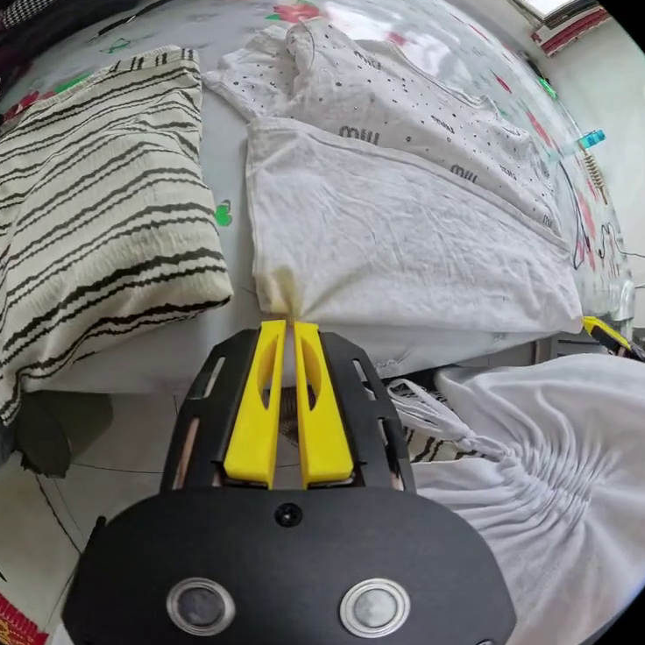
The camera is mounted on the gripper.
The spot at (109, 410) is at a depth of 75.0 centimeters.
Relative to the spot at (123, 151), the spot at (202, 116) is further back by 7.6 centimeters.
The 3D distance between the spot at (202, 116) and the spot at (183, 252) comes to 19.1 centimeters.
Measured from the camera, the spot at (431, 200) sits behind the spot at (183, 252) by 13.4 centimeters.
In camera coordinates, the spot at (133, 174) has a depth of 10.4 centimeters.
